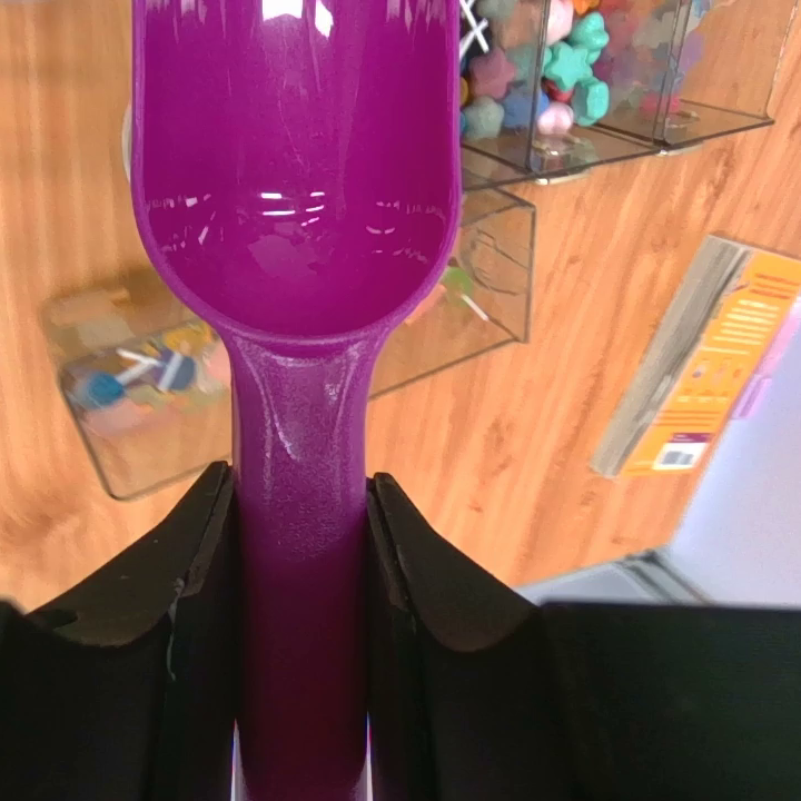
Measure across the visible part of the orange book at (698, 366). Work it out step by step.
Real span ≈ 19.3 cm
Opposite edges: (642, 473), (761, 249)
Span in pixels = √((761 - 642)² + (473 - 249)²) = 254 px
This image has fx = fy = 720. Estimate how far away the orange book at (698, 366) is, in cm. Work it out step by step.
Distance from the camera = focal length · real span / span in pixels = 720 · 19.3 / 254 = 54.7 cm
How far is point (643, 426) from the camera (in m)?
0.550
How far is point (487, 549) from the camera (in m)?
0.584
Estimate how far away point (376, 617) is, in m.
0.095
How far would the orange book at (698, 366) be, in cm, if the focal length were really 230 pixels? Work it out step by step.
Distance from the camera = focal length · real span / span in pixels = 230 · 19.3 / 254 = 17.5 cm
